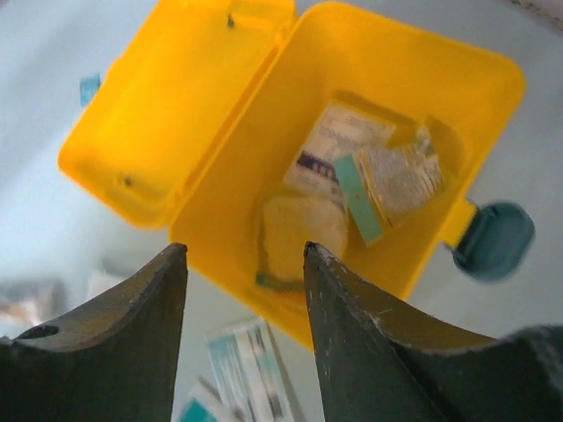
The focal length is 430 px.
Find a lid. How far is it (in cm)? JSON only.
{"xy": [489, 252], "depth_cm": 23.6}
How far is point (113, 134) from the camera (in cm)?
39.2
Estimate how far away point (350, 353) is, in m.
0.08
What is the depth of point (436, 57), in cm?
29.0
